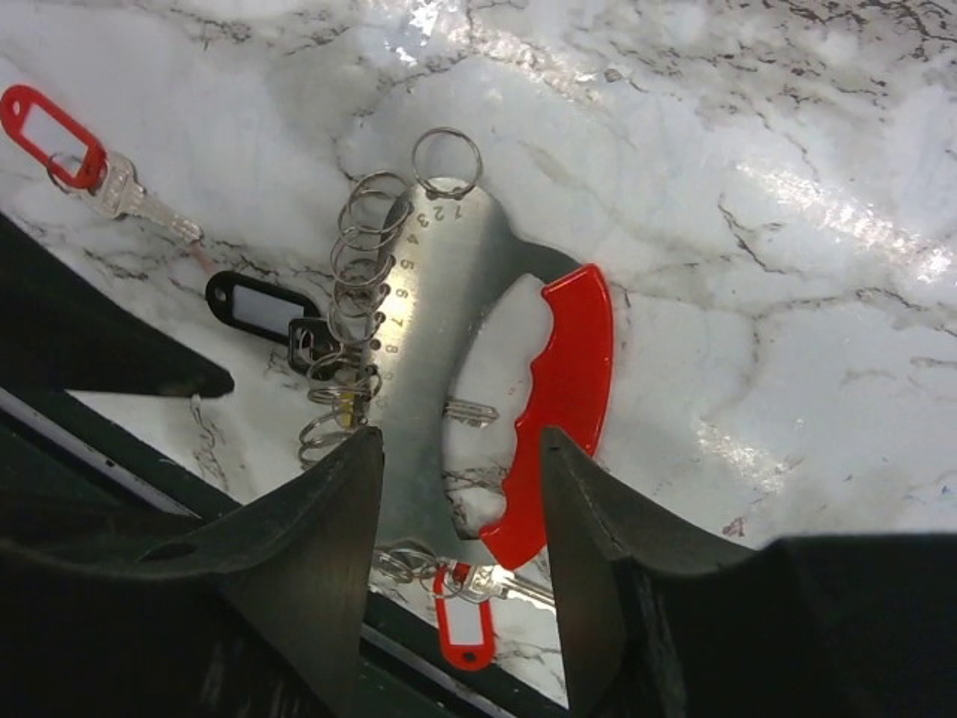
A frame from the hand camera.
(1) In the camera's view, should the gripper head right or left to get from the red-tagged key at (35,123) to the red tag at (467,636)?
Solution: Right.
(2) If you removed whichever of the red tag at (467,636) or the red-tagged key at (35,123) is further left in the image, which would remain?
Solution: The red tag.
